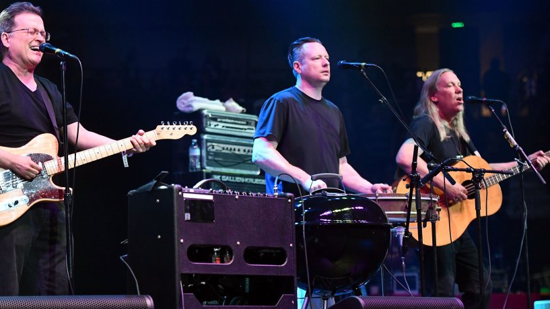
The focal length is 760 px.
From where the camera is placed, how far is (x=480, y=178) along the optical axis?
4571 millimetres

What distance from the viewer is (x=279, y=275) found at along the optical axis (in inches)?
130

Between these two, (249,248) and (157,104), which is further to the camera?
(157,104)

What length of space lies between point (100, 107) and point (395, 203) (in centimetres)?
356

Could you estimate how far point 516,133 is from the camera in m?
9.61

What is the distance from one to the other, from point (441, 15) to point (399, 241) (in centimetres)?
514

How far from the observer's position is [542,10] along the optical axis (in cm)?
992

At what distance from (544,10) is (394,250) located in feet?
13.2

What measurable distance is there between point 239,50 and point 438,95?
15.0 ft

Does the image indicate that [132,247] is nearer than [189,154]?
Yes

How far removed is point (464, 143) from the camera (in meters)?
5.86

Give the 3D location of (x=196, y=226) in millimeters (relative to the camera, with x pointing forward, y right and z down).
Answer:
(3093, -320, 292)

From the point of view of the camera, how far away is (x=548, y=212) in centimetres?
880

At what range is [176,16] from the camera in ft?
31.0

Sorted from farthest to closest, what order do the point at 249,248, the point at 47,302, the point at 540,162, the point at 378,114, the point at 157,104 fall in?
1. the point at 378,114
2. the point at 157,104
3. the point at 540,162
4. the point at 249,248
5. the point at 47,302

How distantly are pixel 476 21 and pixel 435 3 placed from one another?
677 millimetres

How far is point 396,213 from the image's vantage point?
4.64 meters

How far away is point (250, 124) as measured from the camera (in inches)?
275

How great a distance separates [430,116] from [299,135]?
1298 mm

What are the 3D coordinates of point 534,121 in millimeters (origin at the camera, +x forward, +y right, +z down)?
(9538, 3251, -414)

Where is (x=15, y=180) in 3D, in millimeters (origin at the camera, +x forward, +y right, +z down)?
(4068, -1390, 140)

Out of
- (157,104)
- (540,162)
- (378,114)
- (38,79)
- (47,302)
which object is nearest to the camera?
(47,302)

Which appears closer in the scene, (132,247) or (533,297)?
(132,247)
